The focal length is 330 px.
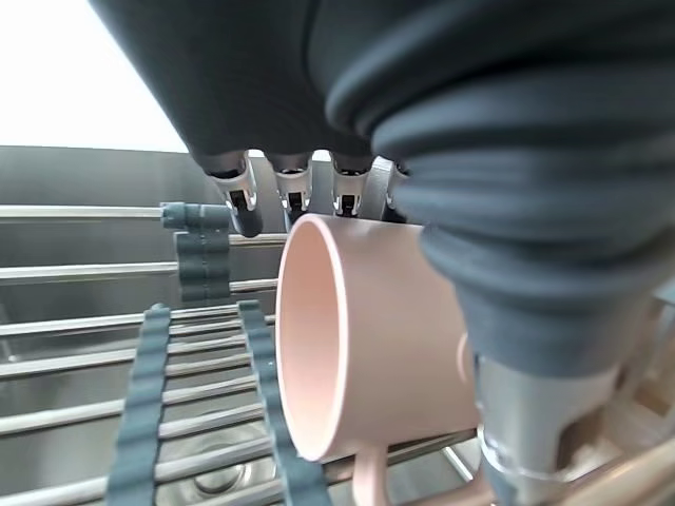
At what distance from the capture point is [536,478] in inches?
2.71

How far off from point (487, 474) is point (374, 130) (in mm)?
82

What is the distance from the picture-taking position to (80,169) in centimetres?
28.3

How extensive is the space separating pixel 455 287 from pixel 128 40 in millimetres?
78

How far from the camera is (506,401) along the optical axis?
0.064 metres

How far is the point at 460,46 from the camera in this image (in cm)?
4.6

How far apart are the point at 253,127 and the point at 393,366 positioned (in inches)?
2.86

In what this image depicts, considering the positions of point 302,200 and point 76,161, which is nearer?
point 302,200

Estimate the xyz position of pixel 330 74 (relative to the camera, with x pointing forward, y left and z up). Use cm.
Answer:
(6.2, 0.3, 3.7)

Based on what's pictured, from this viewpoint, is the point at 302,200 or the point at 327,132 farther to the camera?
the point at 302,200

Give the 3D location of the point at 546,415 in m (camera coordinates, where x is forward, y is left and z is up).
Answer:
(0.061, -0.038, -0.027)

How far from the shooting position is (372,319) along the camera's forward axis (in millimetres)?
82

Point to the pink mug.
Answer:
[390, 337]

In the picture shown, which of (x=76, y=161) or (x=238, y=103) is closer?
(x=238, y=103)

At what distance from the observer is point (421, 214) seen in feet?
0.204

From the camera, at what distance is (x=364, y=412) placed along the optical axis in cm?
8.3

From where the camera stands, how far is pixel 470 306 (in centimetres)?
6.1

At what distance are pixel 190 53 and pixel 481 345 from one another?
0.266ft

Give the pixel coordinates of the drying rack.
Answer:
(159, 390)
